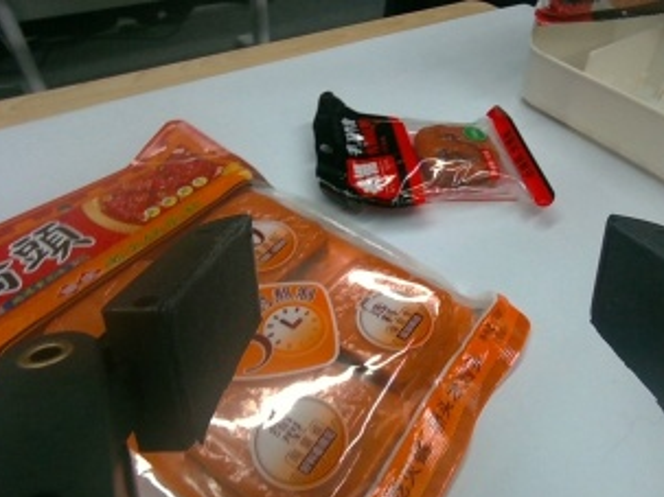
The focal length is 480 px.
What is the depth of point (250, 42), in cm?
183.0
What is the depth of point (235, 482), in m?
0.166
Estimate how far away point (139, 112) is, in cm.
34.6
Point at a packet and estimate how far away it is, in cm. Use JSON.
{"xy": [397, 163], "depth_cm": 31.5}
